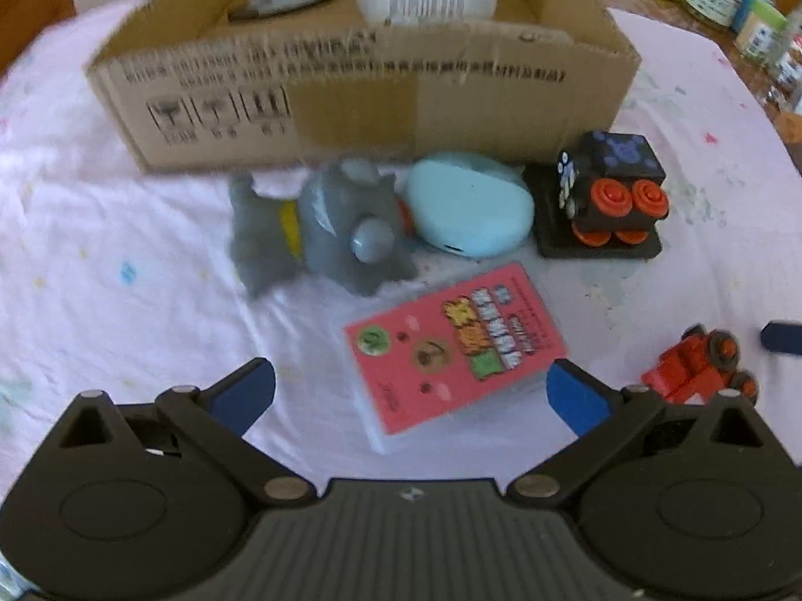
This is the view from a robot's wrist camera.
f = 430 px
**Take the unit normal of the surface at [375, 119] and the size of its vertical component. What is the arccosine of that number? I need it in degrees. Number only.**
89

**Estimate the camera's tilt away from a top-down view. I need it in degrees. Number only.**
23

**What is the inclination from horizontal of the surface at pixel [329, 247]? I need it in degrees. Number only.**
60

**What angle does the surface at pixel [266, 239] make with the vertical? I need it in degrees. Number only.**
66

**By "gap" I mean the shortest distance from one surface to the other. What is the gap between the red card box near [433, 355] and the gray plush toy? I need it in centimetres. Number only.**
1.1

